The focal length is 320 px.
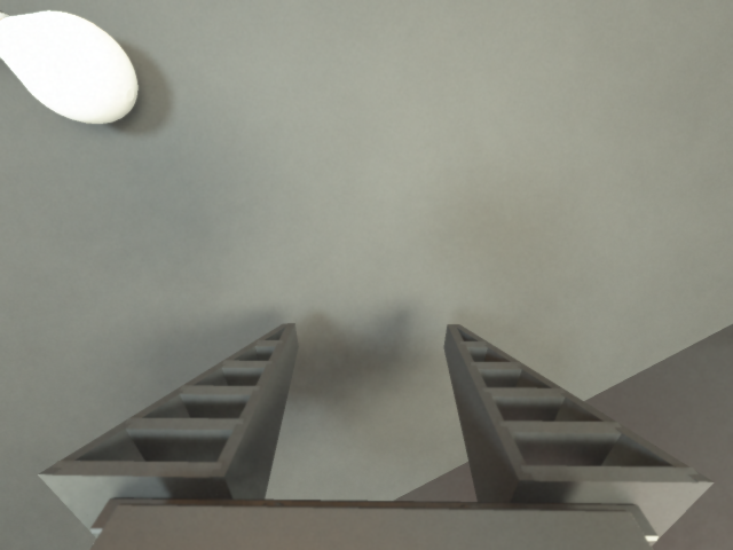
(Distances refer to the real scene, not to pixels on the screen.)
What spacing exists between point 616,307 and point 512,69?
12.2cm

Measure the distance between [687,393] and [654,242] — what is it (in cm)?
208.4

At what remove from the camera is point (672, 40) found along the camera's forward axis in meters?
0.115

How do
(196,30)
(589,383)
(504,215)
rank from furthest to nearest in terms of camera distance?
(589,383)
(504,215)
(196,30)

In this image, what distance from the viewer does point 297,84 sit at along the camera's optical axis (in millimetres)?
107

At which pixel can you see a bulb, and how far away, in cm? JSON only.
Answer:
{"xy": [69, 65], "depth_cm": 7.9}

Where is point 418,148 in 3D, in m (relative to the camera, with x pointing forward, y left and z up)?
(0.119, -0.020, 0.048)

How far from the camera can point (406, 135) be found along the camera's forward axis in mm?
117

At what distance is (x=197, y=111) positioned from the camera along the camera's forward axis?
0.107 metres

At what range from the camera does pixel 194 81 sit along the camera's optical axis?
104 mm

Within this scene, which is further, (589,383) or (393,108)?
(589,383)

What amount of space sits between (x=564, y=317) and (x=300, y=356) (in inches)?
5.06

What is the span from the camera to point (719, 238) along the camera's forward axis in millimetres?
148

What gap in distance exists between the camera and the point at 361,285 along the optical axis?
0.448ft

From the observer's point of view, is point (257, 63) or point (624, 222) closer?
point (257, 63)

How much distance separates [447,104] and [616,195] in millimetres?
84

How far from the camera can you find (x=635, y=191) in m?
0.135

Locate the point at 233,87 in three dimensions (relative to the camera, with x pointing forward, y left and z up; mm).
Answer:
(105, 44, 62)
